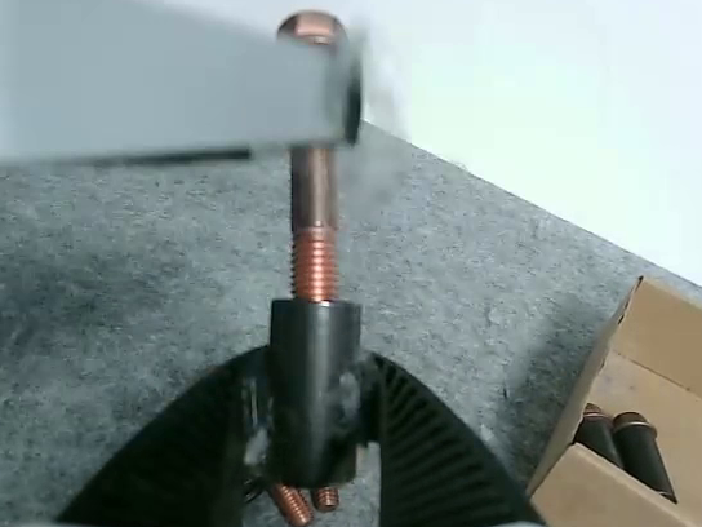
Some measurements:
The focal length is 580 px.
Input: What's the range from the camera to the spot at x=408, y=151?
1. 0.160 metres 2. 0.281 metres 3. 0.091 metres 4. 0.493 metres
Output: 4
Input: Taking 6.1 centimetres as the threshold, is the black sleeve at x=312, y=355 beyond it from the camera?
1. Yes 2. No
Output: 1
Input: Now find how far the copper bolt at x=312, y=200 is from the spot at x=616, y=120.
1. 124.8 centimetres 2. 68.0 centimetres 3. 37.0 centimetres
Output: 3
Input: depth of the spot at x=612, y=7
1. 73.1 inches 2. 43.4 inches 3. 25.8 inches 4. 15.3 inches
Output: 4
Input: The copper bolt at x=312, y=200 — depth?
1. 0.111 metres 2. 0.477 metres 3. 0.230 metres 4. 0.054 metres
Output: 1
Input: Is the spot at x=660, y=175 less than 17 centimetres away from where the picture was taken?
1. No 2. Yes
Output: 1
